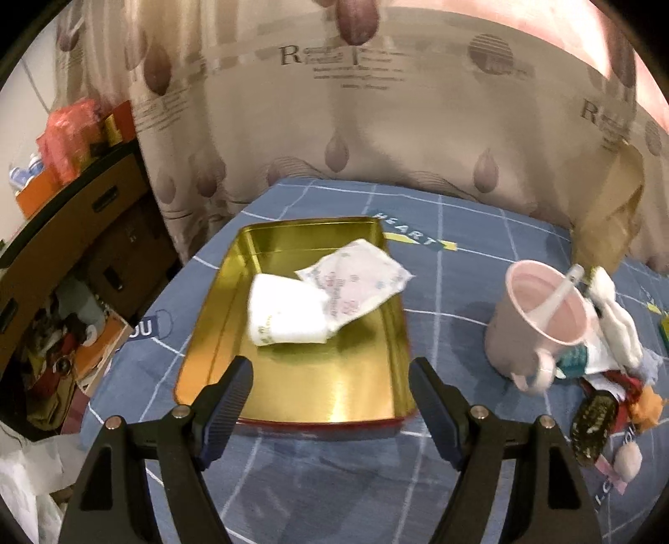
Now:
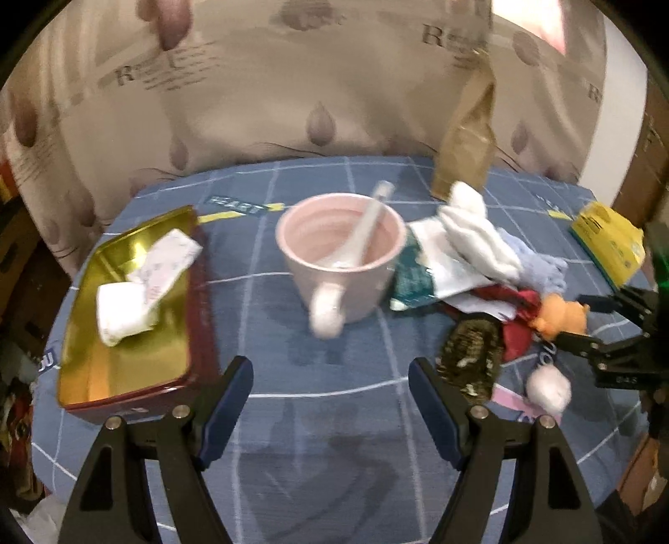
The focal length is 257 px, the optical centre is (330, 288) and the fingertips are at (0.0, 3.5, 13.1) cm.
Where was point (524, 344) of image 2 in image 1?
[622, 422]
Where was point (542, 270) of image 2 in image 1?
[648, 364]
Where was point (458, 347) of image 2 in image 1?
[590, 417]
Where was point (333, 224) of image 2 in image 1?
[527, 288]
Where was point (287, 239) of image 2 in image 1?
[514, 296]
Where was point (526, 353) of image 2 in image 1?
[620, 430]
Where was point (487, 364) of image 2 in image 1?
[604, 433]
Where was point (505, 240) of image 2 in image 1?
[637, 336]
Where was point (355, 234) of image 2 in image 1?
[545, 303]
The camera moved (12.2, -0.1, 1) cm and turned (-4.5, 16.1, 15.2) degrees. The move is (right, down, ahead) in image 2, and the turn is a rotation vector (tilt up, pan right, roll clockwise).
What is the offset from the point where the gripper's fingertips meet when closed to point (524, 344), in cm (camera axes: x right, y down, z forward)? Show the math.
In image 1: (622, 422)
Lens distortion: too large to triangulate
Estimated depth ≈ 18.2 cm
Right of the camera ≈ 17.8 cm
Down from the camera ≈ 5.1 cm
From the fingertips = (right, down, depth) − fingertips = (17.8, 5.1, 18.2) − (0.0, 3.5, 13.1) = (17.8, 1.6, 5.1) cm
Between the fingers? no
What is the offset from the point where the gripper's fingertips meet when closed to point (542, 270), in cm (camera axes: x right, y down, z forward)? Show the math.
In image 1: (648, 364)
Lens distortion: too large to triangulate
Estimated depth ≈ 18.6 cm
Right of the camera ≈ 20.6 cm
Down from the camera ≈ -1.7 cm
From the fingertips = (right, down, depth) − fingertips = (20.6, -1.7, 18.6) − (0.0, 3.5, 13.1) = (20.6, -5.2, 5.5) cm
Between the fingers? no
